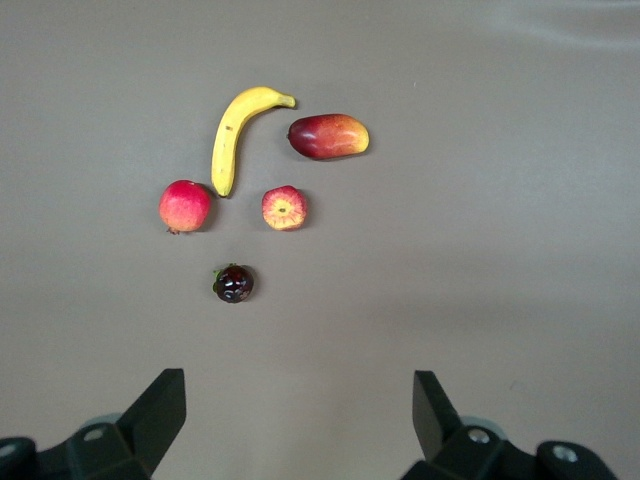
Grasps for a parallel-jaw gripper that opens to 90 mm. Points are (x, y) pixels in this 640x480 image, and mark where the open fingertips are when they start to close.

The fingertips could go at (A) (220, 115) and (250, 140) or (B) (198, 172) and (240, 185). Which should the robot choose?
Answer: A

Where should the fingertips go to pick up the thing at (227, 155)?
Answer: [[212, 118], [254, 149]]

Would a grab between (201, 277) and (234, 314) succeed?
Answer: No

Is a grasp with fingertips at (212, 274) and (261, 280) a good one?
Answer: Yes

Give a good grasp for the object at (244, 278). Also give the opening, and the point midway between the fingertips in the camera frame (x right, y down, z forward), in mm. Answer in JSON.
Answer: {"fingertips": [[219, 262], [250, 301]], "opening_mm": 81, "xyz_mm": [-144, 62, 634]}

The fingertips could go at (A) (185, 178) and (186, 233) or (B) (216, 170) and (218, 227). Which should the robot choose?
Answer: A

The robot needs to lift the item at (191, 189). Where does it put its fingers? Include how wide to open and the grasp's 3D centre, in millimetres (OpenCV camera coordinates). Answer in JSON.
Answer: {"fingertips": [[185, 177], [188, 234]], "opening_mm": 90, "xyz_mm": [-214, -59, 607]}

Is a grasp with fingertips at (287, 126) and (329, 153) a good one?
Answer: No

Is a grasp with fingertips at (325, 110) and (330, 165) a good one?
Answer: Yes

